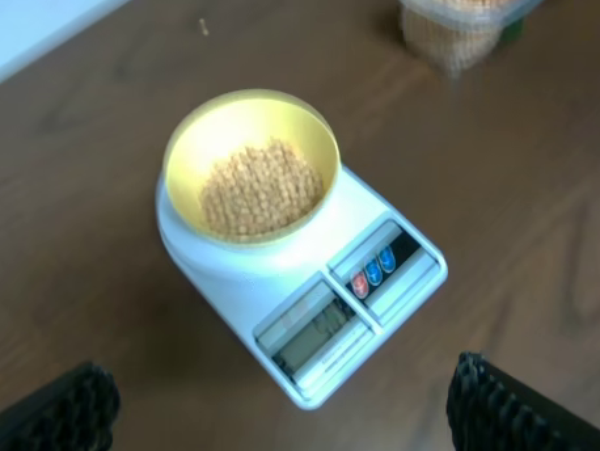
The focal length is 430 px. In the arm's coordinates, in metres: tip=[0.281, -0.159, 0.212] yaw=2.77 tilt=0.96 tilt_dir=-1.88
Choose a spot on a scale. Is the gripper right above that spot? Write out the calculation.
Scale: pixel (316, 294)
Where the gripper would land: (307, 441)
Offset right in the picture ≈ 0.009 m
Offset up in the picture ≈ 0.096 m
Picture right, in the arm's axes = (cos(yaw), sin(yaw)) = (cos(2.77), sin(2.77)) = (-0.932, 0.363)
Picture up, in the arm's axes = (-sin(yaw), cos(yaw)) = (-0.363, -0.932)
Move = offset right * picture right + offset up * picture up = 0.009 * (-0.932, 0.363) + 0.096 * (-0.363, -0.932) = (-0.043, -0.086) m
Goal = tip + move = (0.281, -0.159) + (-0.043, -0.086) = (0.238, -0.245) m
Distance to move = sqrt((-0.043)^2 + (-0.086)^2) = 0.096 m
Lined up (within 0.02 m)? 0.096 >= 0.02, so no
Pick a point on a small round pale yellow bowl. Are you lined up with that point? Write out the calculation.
Small round pale yellow bowl: pixel (246, 117)
Where the gripper would land: (307, 441)
Offset right in the picture ≈ -0.040 m
Offset up in the picture ≈ 0.218 m
Picture right, in the arm's axes = (cos(yaw), sin(yaw)) = (cos(2.77), sin(2.77)) = (-0.932, 0.363)
Picture up, in the arm's axes = (-sin(yaw), cos(yaw)) = (-0.363, -0.932)
Move = offset right * picture right + offset up * picture up = -0.040 * (-0.932, 0.363) + 0.218 * (-0.363, -0.932) = (-0.042, -0.218) m
Goal = tip + move = (0.281, -0.159) + (-0.042, -0.218) = (0.239, -0.377) m
Distance to move = sqrt((-0.042)^2 + (-0.218)^2) = 0.222 m
Lined up (within 0.02 m)? 0.222 >= 0.02, so no
